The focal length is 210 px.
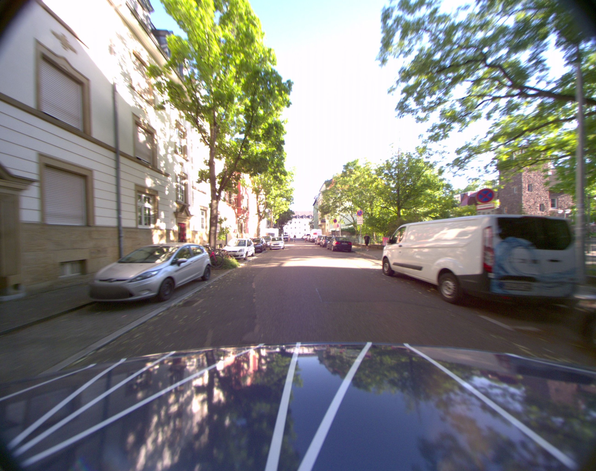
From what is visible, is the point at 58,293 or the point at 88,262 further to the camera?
the point at 88,262

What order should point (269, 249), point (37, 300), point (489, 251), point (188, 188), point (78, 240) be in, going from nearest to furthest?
point (489, 251) < point (37, 300) < point (78, 240) < point (188, 188) < point (269, 249)

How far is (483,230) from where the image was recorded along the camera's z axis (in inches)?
159

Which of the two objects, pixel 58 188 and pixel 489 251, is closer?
pixel 489 251

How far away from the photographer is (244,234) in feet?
96.1

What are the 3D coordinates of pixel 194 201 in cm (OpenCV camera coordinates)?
(-741, -257, 1481)

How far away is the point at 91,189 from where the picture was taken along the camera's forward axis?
24.1ft

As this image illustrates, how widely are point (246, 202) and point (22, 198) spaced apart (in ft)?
76.4

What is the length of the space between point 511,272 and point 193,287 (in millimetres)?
8432

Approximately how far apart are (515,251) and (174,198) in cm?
1443

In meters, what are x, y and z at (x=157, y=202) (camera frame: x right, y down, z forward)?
(-7.36, -1.84, 10.91)

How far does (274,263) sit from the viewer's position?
41.6ft

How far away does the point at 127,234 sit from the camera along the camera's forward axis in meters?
8.77

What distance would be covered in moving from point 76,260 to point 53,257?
639mm

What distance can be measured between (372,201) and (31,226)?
20552mm

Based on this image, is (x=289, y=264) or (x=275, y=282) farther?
(x=289, y=264)

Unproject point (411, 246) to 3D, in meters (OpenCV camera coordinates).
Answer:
(3.42, 0.26, 6.34)

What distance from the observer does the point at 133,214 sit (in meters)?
9.22

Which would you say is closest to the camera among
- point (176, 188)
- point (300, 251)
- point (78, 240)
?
point (78, 240)

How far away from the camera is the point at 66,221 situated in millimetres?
6681

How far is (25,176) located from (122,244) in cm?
355

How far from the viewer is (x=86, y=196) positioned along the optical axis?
23.5 ft

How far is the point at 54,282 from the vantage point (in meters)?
6.08
